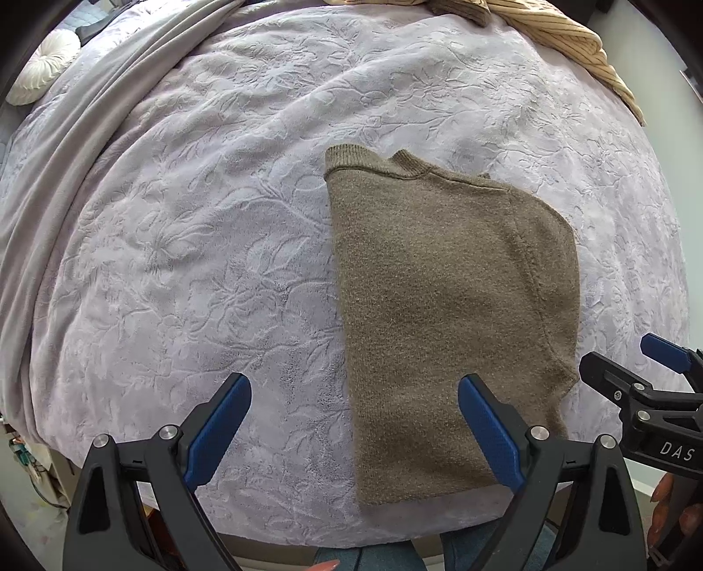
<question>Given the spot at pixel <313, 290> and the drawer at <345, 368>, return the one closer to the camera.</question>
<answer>This photo doesn't show any drawer.</answer>
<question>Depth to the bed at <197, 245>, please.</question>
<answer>The bed at <197, 245> sits about 23.6 cm away.</answer>
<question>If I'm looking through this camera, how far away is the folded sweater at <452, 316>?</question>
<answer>Around 19.8 cm.</answer>
